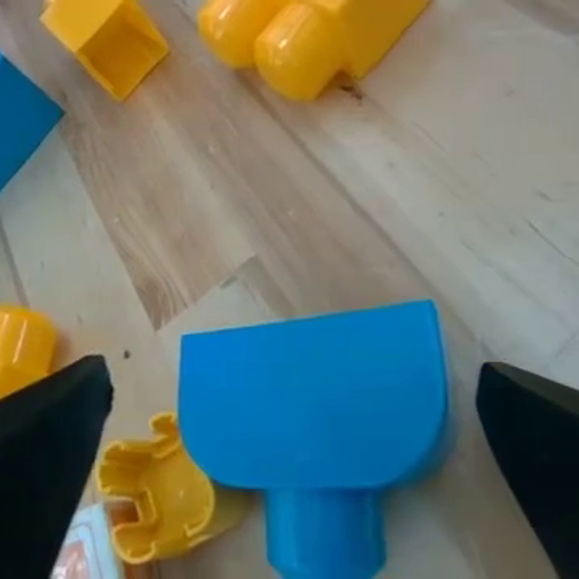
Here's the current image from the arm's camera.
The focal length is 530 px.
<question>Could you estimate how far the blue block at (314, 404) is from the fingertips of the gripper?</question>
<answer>0.7 centimeters</answer>
